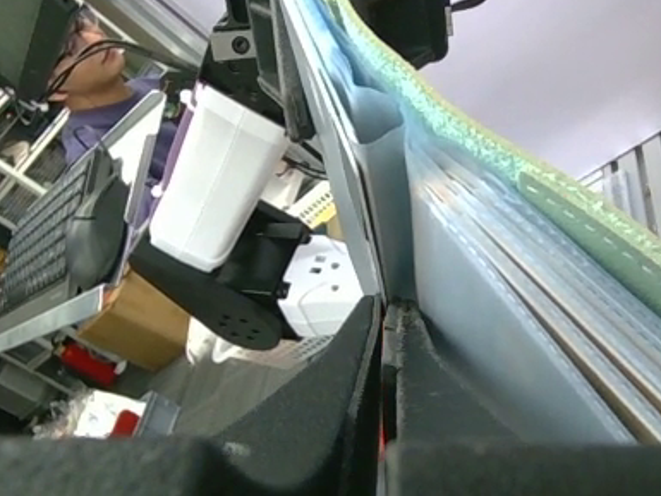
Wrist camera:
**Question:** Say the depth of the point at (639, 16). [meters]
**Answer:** Its depth is about 0.639 m.

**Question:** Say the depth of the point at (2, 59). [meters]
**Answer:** Its depth is about 0.775 m.

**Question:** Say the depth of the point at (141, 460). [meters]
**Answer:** Its depth is about 0.035 m.

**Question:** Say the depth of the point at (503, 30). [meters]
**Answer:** Its depth is about 0.679 m.

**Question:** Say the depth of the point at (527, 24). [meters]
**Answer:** Its depth is about 0.669 m.

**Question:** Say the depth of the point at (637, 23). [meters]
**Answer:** Its depth is about 0.644 m.

